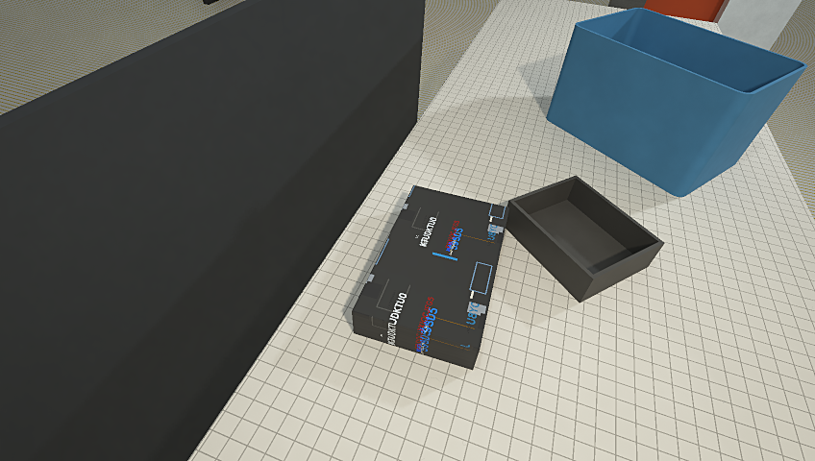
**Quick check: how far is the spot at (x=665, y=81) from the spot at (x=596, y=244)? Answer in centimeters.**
23.2 cm

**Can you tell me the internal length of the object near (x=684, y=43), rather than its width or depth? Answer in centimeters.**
24.3 cm

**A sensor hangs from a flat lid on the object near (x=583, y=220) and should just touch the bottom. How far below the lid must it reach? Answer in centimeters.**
3.6 cm

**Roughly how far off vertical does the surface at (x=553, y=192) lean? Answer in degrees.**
1°

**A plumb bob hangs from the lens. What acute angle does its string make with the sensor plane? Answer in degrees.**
45°

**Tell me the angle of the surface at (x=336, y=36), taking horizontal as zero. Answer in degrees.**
90°

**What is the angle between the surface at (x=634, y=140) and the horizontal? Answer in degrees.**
90°

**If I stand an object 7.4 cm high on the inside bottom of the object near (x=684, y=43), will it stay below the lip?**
Yes

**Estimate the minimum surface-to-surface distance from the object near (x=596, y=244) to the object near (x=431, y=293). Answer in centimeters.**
0.6 cm

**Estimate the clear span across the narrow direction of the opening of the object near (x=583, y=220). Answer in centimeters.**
10.1 cm

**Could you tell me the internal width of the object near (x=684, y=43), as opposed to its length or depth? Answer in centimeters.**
16.2 cm

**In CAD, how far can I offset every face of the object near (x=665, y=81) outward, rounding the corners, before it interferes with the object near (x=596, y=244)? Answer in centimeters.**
13.6 cm

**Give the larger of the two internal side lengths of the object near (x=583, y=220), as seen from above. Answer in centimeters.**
12.4 cm

